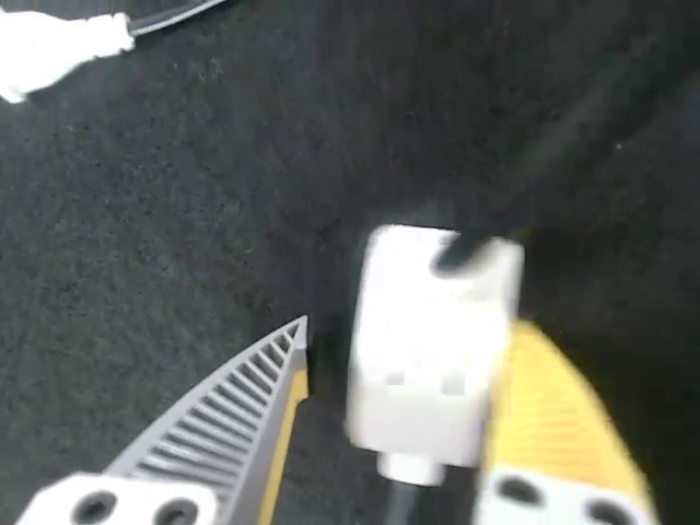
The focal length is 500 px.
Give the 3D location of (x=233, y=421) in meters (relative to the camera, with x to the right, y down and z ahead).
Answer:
(-0.019, 0.030, 0.091)

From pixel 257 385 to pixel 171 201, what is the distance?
63mm

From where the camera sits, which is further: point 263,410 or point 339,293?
point 339,293

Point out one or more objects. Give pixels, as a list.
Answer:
- white socket [435, 287]
- black cord [466, 254]

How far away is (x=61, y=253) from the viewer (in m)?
0.144

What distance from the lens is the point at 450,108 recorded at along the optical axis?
0.410 feet

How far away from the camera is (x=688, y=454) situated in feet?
0.366

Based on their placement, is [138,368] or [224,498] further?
[138,368]

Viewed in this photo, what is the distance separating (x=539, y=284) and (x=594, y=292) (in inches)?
0.48

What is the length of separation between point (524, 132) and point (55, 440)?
0.152m

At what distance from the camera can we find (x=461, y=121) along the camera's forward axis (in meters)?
0.124

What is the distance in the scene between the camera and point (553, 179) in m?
0.120

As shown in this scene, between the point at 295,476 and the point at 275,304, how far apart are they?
0.145 feet

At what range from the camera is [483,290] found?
0.101 metres

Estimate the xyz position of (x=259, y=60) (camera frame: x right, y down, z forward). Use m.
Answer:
(-0.021, -0.053, 0.135)

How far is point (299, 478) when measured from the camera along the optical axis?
0.128 metres

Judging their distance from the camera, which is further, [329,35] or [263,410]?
[329,35]

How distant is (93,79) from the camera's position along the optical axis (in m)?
0.145
